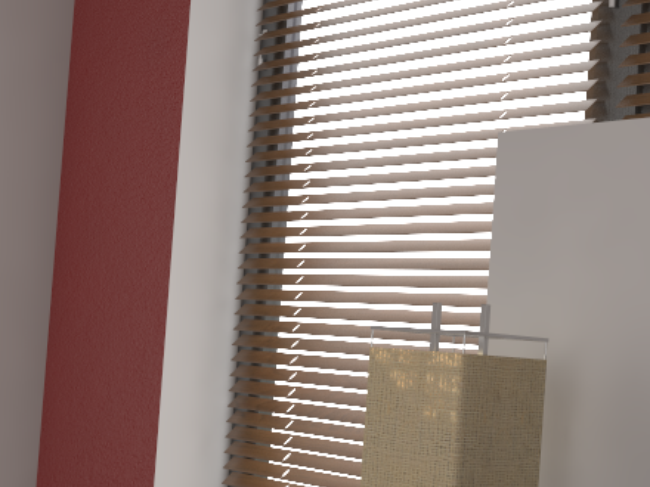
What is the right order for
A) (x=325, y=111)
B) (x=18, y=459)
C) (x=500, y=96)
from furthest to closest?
1. (x=18, y=459)
2. (x=325, y=111)
3. (x=500, y=96)

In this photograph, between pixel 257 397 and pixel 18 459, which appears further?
pixel 18 459

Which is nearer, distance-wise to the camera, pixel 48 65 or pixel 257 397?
pixel 257 397

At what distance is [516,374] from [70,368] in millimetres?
1635

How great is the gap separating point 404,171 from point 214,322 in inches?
23.9

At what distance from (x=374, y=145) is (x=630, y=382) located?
0.99 meters

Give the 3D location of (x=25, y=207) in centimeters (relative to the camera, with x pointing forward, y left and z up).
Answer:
(321, 74, 9)

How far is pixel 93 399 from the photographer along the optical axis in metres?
3.07

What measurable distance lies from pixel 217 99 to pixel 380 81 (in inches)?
18.0

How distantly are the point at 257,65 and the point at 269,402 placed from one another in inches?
31.0

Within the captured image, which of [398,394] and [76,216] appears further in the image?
[76,216]

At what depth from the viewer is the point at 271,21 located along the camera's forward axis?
2992 mm

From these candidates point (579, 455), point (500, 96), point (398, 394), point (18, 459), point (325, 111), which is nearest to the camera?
point (398, 394)

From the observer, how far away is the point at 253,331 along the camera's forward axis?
2921mm

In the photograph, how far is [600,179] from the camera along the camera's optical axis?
195 centimetres

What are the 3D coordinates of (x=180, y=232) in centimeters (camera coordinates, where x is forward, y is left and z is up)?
(291, 32, 2)

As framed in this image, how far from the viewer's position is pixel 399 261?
2.63m

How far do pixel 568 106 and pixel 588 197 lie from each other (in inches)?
17.2

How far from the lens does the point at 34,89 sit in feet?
10.6

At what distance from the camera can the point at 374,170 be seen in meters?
2.79

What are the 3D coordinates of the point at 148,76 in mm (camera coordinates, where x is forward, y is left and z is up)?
(3036, 409, 387)

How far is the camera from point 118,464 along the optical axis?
2964mm

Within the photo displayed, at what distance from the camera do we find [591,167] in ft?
6.45
